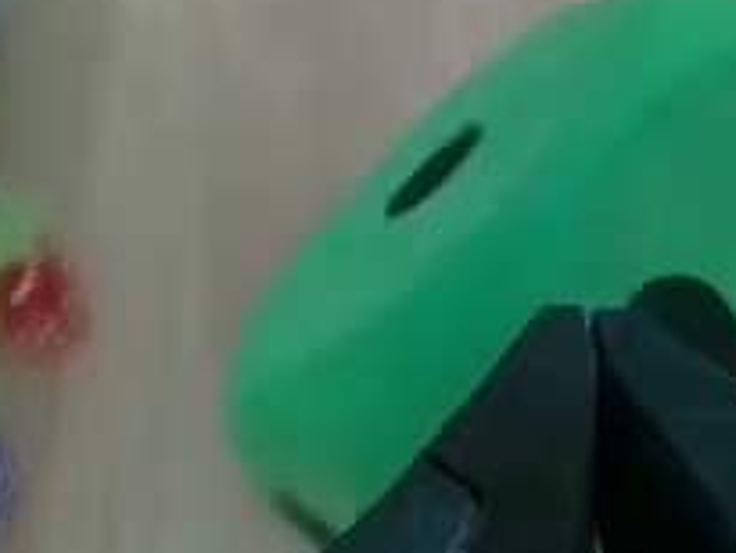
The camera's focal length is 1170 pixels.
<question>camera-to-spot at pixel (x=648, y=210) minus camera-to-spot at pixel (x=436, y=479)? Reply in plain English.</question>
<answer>From the camera, the spot at pixel (x=648, y=210) is more distant than the spot at pixel (x=436, y=479) by 0.031 m.</answer>
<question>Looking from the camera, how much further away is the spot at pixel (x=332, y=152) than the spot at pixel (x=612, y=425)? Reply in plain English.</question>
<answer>The depth offset of the spot at pixel (x=332, y=152) relative to the spot at pixel (x=612, y=425) is 0.147 m.</answer>
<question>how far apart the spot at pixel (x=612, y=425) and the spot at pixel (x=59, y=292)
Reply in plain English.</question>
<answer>The distance of the spot at pixel (x=612, y=425) from the spot at pixel (x=59, y=292) is about 0.155 m.</answer>
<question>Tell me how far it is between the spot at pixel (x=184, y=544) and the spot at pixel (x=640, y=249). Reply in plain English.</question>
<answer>Straight-line distance, the spot at pixel (x=184, y=544) to the spot at pixel (x=640, y=249): 0.121 m.</answer>
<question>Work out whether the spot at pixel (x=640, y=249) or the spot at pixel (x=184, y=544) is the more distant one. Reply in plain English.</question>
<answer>Ranking the spot at pixel (x=640, y=249) and the spot at pixel (x=184, y=544) by depth, the farther comes out as the spot at pixel (x=184, y=544).</answer>
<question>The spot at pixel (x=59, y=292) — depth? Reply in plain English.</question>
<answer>Relative to the camera, the spot at pixel (x=59, y=292) sits at a depth of 0.225 m.</answer>
